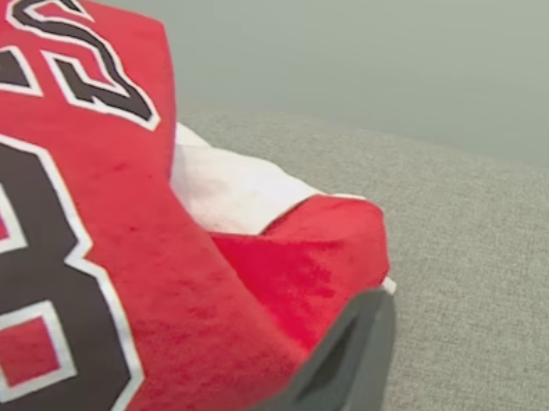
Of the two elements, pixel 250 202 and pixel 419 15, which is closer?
pixel 250 202

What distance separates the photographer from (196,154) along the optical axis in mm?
274

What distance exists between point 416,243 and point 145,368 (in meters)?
0.181

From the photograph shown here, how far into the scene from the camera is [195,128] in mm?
462

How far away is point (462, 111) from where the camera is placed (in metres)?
0.751

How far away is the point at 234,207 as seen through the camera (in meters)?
0.265

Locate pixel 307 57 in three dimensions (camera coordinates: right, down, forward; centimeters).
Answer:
(3.9, -16.1, 78.7)

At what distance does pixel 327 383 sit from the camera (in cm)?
8.6

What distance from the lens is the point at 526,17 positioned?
67.9 cm

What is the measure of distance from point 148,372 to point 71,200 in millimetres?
46

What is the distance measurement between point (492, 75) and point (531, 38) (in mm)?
58

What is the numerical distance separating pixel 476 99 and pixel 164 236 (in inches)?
24.07

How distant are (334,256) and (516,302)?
4.40 inches

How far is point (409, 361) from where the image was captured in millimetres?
263

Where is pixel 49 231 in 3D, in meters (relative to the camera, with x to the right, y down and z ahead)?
(-0.050, 0.007, 0.184)

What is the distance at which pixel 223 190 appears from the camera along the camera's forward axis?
0.267 metres

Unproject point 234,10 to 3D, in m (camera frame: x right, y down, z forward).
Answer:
(-0.035, -0.205, 0.792)

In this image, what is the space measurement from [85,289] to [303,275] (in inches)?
2.69

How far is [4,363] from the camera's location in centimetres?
17.2
